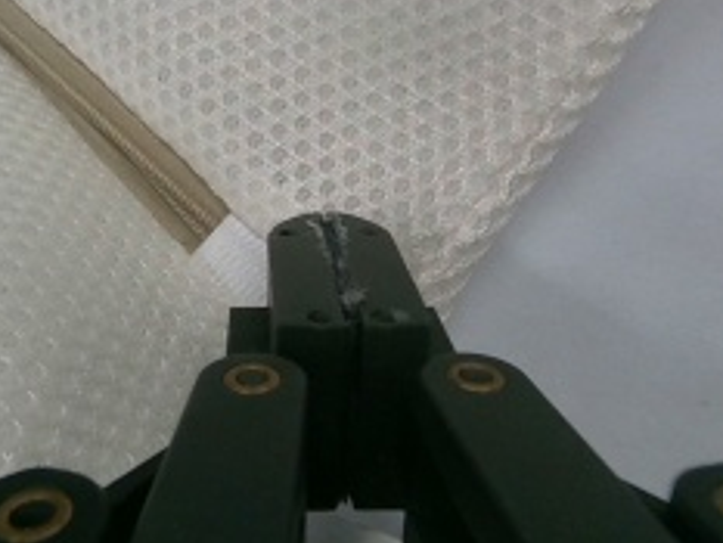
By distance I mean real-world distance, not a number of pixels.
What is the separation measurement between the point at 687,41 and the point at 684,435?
6.6 centimetres

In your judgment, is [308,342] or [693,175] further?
[693,175]

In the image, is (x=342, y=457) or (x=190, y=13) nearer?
(x=342, y=457)

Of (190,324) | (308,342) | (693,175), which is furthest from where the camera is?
(693,175)

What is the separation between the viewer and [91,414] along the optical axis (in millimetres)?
85

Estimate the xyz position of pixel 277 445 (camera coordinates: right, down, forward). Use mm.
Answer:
(-8, 15, 60)

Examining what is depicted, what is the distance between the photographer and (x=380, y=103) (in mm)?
101

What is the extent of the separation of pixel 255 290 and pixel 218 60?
4.9cm

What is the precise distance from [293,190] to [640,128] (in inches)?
2.36

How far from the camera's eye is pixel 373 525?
8.7cm

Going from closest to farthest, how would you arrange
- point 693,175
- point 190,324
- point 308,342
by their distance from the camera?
point 308,342
point 190,324
point 693,175

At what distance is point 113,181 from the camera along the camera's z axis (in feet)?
0.346

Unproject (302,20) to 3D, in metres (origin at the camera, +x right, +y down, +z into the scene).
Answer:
(-0.011, -0.045, 0.120)

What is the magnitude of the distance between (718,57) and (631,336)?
0.051 m

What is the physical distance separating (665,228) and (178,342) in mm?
78

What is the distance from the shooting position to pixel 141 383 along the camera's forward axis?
89mm

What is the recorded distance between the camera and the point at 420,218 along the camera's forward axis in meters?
0.096

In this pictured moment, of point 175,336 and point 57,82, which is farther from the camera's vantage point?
point 57,82

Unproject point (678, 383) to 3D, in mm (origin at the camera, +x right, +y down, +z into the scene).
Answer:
(46, 16, 106)

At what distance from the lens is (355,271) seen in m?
0.082

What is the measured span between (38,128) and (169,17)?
0.116 feet

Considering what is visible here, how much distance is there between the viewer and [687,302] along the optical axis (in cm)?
10.9

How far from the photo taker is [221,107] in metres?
0.108
